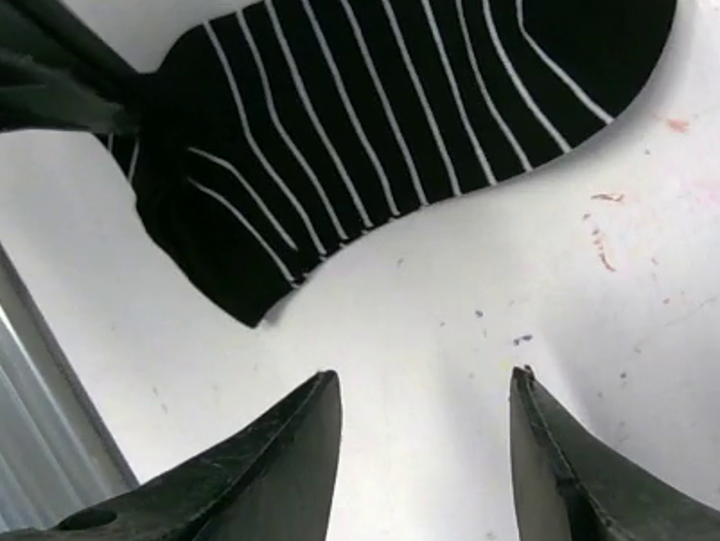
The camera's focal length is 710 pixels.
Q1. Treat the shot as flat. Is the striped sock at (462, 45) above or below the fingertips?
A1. In the shot, the striped sock at (462, 45) is above the fingertips.

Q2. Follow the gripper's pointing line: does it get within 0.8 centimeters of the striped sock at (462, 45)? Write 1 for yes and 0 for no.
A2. 0

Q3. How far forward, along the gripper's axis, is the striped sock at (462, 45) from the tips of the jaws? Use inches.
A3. 4.1 inches or so.

